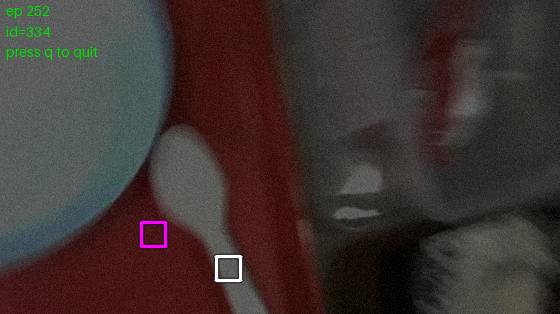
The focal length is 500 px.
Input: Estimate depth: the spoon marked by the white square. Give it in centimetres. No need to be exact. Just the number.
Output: 27
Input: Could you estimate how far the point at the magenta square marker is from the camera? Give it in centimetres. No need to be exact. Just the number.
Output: 26
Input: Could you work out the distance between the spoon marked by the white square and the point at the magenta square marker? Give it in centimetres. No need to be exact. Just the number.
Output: 4
